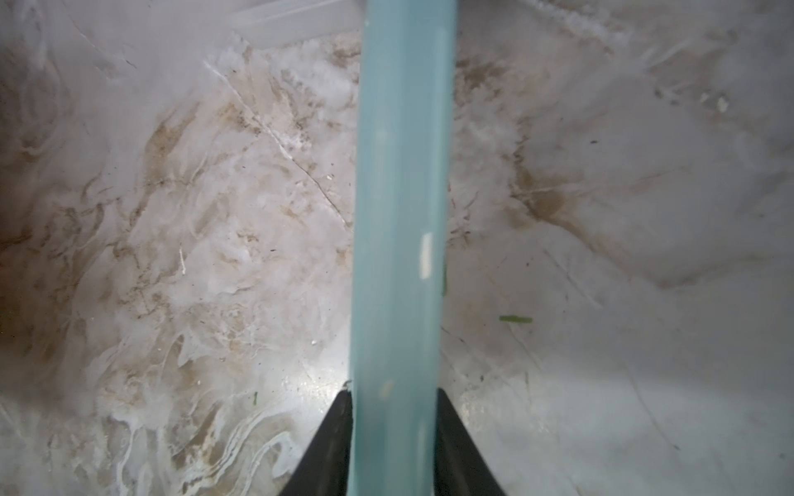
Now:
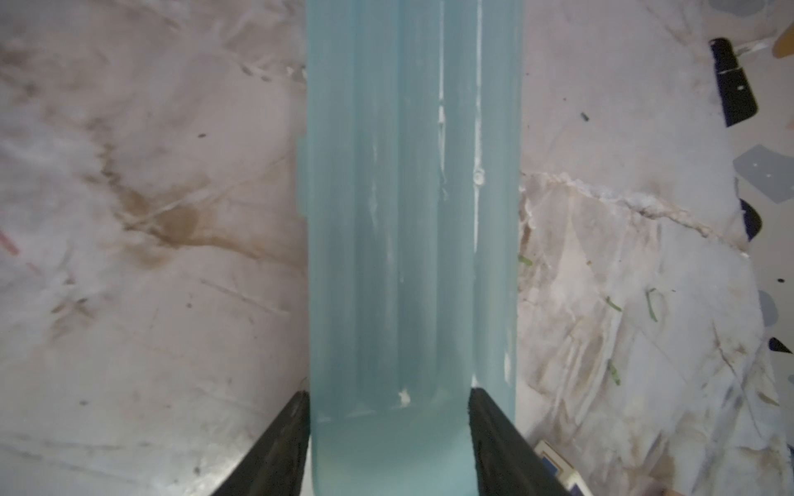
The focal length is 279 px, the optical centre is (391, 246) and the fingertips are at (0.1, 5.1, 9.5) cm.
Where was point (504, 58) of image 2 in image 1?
out of view
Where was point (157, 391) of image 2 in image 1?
[483, 311]
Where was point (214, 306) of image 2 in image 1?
[544, 273]
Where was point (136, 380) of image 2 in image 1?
[474, 297]
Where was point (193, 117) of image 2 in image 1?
[593, 126]
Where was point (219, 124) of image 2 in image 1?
[612, 135]
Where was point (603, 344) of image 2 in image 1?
out of view
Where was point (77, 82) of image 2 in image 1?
[524, 90]
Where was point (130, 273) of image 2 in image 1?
[501, 226]
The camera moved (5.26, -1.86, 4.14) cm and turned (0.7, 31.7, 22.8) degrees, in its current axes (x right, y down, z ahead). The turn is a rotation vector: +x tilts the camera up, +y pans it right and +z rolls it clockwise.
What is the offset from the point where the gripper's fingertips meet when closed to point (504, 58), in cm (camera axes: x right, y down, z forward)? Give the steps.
Match in image 1: out of view, so can't triangulate
Depth by eye ≈ 11.5 cm
Right of the camera ≈ 4.7 cm
Down from the camera ≈ -7.3 cm
Offset = (right, down, depth) − fingertips = (4.7, -7.3, 11.5) − (0.1, 5.1, 9.5) = (4.6, -12.4, 2.0) cm
Between the fingers? no
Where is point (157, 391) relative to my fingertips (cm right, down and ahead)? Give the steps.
Match in image 1: (483, 311)
Lens distortion: small
Corrected for the turn = (483, 311) rotated by (-0.7, -31.7, -22.8) degrees = (347, 303)
Disparity in x = 347 − 157 = 190 px
Pixels from centre = 347 − 391 = -44 px
Depth = (focal length × move right − pixels from centre × move ahead) ÷ disparity = (279 × 5.26 − (-44) × 4.14) ÷ 190 = (1467.54 − (-182.16)) ÷ 190 = 1649.7 ÷ 190 = 8.7 cm
Right of the camera ≈ -7.3 cm
Down from the camera ≈ 4.2 cm
Offset = (right, down, depth) − fingertips = (-7.3, 4.2, 8.7) − (0.1, 5.1, 9.5) = (-7.4, -0.9, -0.8) cm
Between the fingers? no
